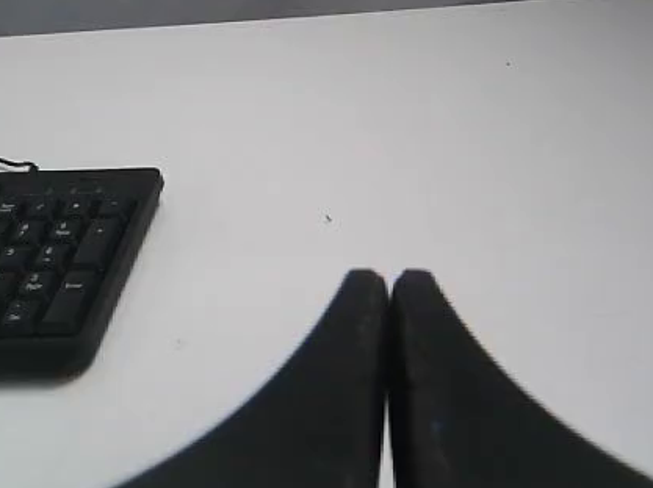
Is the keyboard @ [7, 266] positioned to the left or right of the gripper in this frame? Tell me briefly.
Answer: Left, judging by the image.
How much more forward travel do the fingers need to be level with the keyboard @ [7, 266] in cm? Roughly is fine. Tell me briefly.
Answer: Close to 24 centimetres.
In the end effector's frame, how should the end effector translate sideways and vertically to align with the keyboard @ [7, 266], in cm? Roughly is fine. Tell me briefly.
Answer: Shift 18 centimetres to the left and 11 centimetres down.
